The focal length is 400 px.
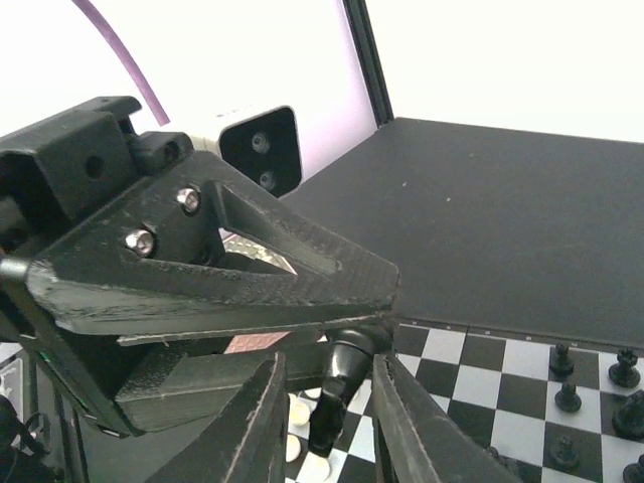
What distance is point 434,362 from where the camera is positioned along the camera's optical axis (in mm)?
332

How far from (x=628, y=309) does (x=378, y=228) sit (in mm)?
283

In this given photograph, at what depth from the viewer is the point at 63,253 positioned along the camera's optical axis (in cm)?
8.7

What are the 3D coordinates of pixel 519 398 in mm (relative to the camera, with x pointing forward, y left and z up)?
(286, -148, -114)

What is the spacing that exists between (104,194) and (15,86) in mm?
554

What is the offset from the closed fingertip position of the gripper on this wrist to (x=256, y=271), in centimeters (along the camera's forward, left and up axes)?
(4.6, 2.5, 2.3)

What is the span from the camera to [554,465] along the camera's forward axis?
24.8 cm

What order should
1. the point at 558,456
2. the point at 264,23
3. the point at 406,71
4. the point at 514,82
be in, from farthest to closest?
the point at 406,71
the point at 264,23
the point at 514,82
the point at 558,456

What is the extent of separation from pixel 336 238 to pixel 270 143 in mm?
80

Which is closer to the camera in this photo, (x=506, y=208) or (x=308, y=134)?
(x=506, y=208)

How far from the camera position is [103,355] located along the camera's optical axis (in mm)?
104

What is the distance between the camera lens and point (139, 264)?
0.089m

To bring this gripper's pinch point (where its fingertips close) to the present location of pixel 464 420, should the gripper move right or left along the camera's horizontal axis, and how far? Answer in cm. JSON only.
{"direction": "right", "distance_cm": 10.5}

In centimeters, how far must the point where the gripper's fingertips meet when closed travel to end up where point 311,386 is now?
1.3

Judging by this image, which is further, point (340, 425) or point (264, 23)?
point (264, 23)

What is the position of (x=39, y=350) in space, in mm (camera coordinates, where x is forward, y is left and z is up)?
(103, 74, -29)

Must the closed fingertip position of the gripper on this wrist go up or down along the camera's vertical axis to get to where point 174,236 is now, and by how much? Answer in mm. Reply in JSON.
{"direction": "up", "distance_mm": 35}

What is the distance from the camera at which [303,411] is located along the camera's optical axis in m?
0.330

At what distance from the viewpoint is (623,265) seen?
36.0cm

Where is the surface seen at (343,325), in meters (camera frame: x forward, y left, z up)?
(0.093, -0.006, -0.019)

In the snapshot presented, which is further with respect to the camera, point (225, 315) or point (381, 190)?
point (381, 190)

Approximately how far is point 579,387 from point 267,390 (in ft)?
0.966

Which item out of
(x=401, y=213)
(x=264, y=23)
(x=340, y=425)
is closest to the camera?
(x=340, y=425)

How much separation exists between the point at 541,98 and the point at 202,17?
52.9 cm

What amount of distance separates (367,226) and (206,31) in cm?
40.0

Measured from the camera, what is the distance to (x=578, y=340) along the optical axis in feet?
1.000

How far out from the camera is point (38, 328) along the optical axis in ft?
0.308
